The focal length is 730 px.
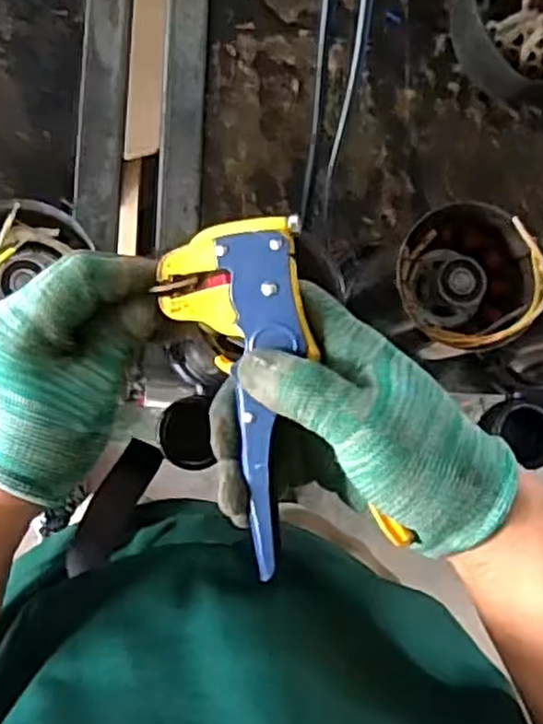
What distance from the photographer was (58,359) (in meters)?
0.343

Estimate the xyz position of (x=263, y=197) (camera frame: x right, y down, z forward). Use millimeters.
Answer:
(-11, -135, 608)

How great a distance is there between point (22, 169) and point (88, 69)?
0.099 metres

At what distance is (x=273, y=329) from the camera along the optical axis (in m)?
0.343

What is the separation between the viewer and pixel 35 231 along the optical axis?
17.37 inches

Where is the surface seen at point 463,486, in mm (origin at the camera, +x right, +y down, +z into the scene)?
(78, 53, 315)

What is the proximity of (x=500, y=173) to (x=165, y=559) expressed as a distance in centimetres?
45.4

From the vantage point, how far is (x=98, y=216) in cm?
58.5

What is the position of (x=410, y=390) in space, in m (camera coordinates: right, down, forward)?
(0.057, 0.012, 0.319)

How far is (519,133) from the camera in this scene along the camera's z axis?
664mm

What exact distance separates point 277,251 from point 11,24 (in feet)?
1.327

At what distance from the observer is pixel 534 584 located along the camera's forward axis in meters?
0.328

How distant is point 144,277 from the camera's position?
35.6cm

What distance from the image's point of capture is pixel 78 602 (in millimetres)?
377

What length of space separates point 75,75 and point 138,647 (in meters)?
0.467

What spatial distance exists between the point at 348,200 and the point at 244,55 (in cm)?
14.9

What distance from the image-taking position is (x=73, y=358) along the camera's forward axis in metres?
0.351

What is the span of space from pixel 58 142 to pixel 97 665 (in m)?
0.429
